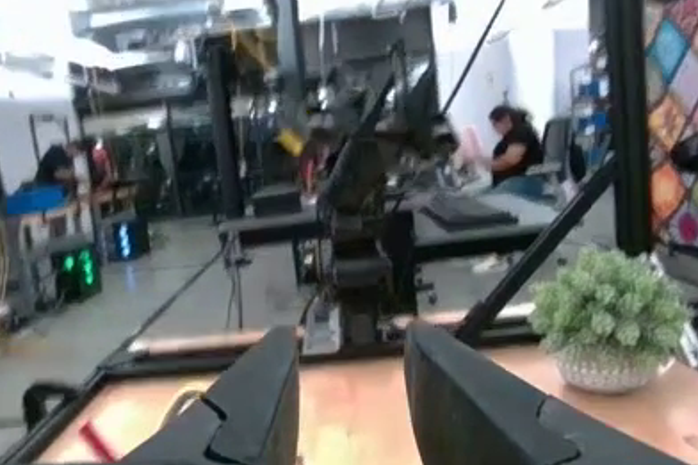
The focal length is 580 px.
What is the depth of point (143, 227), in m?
5.44
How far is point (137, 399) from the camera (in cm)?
73.8
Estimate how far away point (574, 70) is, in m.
4.74
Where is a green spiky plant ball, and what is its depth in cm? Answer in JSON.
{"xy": [609, 309], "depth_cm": 55.9}
